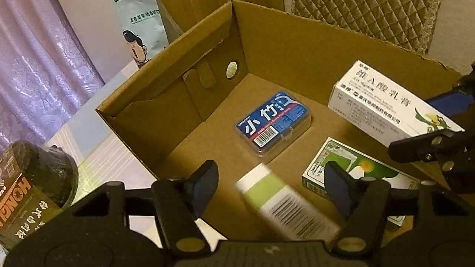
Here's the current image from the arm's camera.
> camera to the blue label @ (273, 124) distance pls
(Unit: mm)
Looking through the camera, the blue label @ (273, 124) is about 311 mm away.
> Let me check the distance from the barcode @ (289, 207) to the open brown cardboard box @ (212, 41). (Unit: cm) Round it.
Measured point to point, the barcode @ (289, 207) and the open brown cardboard box @ (212, 41) are 22 cm apart.
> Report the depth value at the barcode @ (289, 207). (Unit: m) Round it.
The distance between the lens and the barcode @ (289, 207) is 0.16 m.
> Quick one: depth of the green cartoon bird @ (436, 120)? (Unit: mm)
The green cartoon bird @ (436, 120) sits 176 mm from the camera.
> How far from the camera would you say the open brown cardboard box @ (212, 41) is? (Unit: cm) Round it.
Looking through the camera, the open brown cardboard box @ (212, 41) is about 32 cm away.
